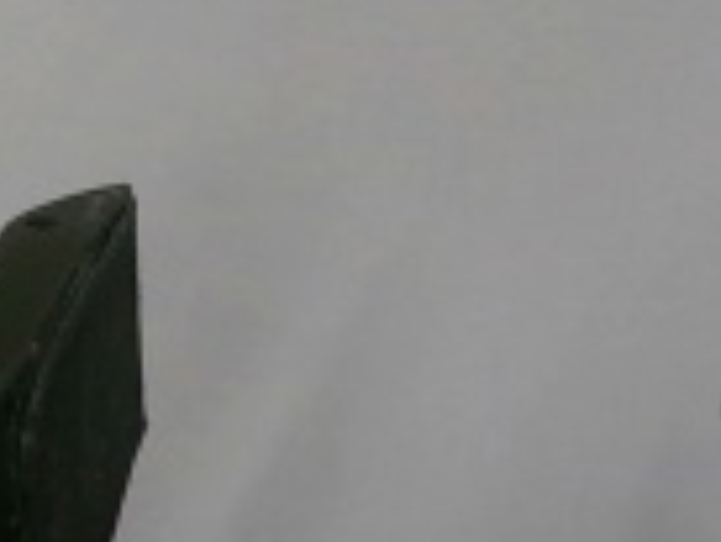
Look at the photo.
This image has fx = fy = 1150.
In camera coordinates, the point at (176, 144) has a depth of 20.1 cm.
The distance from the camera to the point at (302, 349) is 19.1 cm.
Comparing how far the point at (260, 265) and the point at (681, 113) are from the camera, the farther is the point at (681, 113).
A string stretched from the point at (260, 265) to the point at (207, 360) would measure 1.9 cm.
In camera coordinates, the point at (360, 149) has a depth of 20.8 cm.
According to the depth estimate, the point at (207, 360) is 18.7 cm from the camera.
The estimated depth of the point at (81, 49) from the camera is 20.4 cm.
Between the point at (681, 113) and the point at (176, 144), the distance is 9.9 cm.
